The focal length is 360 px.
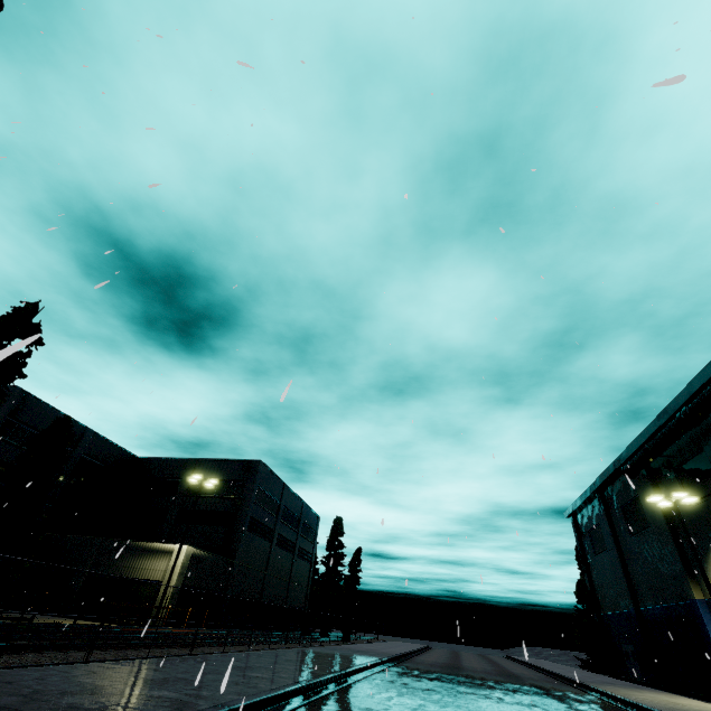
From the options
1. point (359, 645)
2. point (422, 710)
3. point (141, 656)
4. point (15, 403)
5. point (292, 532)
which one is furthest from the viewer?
point (292, 532)

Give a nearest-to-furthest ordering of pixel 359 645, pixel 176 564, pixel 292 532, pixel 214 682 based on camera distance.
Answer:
1. pixel 214 682
2. pixel 176 564
3. pixel 359 645
4. pixel 292 532

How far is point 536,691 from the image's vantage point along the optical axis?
1771 centimetres

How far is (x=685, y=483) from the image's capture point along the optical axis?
82.4 ft

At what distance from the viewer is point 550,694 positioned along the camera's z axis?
1705cm

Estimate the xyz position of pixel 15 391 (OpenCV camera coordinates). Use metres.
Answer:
(-29.36, 3.15, 30.76)

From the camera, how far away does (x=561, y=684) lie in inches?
890

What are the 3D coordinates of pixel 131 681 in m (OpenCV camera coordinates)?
(-5.08, 7.39, 8.06)

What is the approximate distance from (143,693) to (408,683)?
1253 cm

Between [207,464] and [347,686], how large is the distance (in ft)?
109

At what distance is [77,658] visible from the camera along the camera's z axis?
10.2m

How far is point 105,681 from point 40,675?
130 cm

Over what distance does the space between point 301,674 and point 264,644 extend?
12.2 metres

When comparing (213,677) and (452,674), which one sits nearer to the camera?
(213,677)

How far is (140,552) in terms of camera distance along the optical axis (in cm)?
2828

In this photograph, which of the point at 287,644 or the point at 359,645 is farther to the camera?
the point at 359,645

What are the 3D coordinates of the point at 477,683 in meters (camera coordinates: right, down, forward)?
(6.12, 16.56, 18.00)

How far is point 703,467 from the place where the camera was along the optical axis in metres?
23.4

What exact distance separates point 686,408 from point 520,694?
18732 mm

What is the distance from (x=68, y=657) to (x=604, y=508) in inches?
1691

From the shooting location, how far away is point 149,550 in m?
28.3

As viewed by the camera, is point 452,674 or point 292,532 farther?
point 292,532

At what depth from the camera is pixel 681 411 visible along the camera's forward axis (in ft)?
74.6
